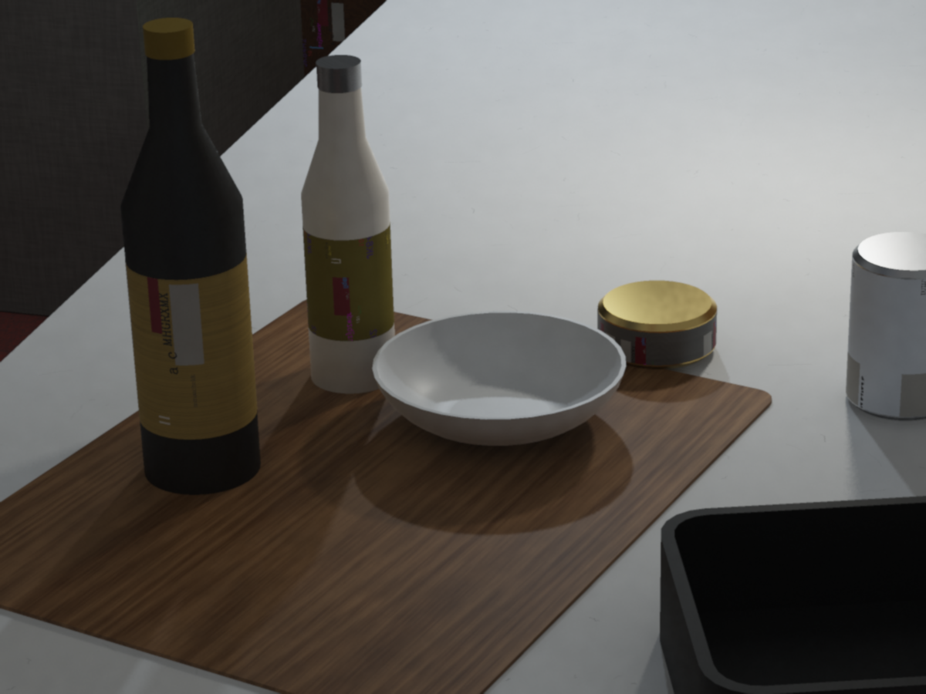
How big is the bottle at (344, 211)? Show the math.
Physical size ≈ 23.6 cm
Edges: (338, 54), (353, 393)
Size in pixels = √((353 - 338)² + (393 - 54)²) = 339 px
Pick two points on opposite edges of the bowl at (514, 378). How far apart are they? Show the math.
Physical size ≈ 16.5 cm
Edges: (375, 378), (621, 378)
Size in pixels = 621 - 375 = 246 px
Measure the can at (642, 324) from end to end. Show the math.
Physical size ≈ 8.4 cm
Edges: (597, 324), (716, 324)
Size in pixels = 716 - 597 = 119 px
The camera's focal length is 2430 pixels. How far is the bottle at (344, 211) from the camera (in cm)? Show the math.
Distance from the camera = focal length · physical size / size in pixels = 2430 · 23.6 / 339 = 169.2 cm
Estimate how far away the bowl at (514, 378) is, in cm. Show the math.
Distance from the camera = focal length · physical size / size in pixels = 2430 · 16.5 / 246 = 163.0 cm
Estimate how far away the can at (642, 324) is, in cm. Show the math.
Distance from the camera = focal length · physical size / size in pixels = 2430 · 8.4 / 119 = 171.5 cm
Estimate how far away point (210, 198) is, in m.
1.483
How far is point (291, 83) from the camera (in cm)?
394.5
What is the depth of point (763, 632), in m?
1.388
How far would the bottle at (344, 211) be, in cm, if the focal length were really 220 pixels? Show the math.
Distance from the camera = focal length · physical size / size in pixels = 220 · 23.6 / 339 = 15.3 cm
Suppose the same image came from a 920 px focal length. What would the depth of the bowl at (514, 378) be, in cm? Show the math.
Distance from the camera = focal length · physical size / size in pixels = 920 · 16.5 / 246 = 61.7 cm
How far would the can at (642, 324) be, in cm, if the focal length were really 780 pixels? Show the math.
Distance from the camera = focal length · physical size / size in pixels = 780 · 8.4 / 119 = 55.1 cm
